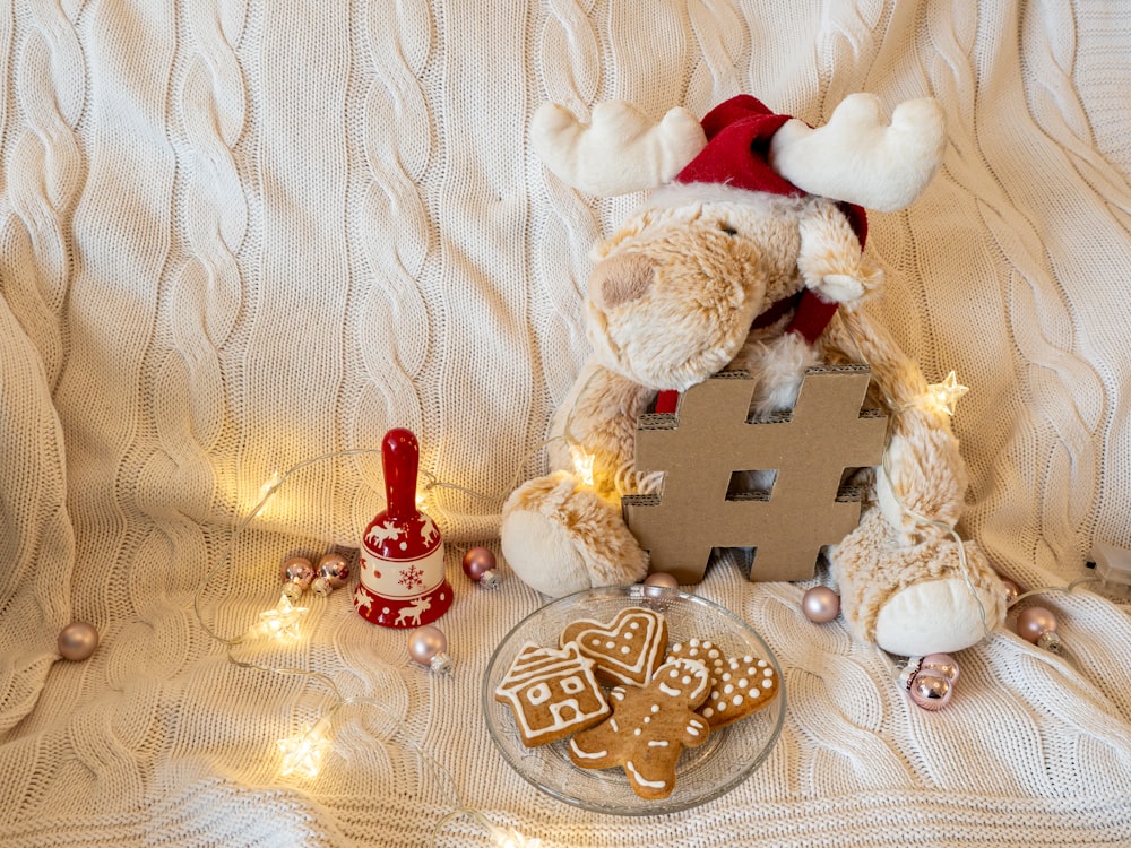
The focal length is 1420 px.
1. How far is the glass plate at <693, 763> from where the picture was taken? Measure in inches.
32.4 in.
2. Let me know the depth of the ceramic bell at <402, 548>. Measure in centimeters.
91.1 cm.
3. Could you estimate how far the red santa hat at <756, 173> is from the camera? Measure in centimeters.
83.1 cm.
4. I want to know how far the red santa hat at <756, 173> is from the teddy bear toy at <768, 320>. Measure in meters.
0.109 m.
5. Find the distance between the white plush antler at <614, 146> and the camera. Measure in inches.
33.3 in.
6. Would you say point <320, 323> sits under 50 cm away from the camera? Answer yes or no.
No.
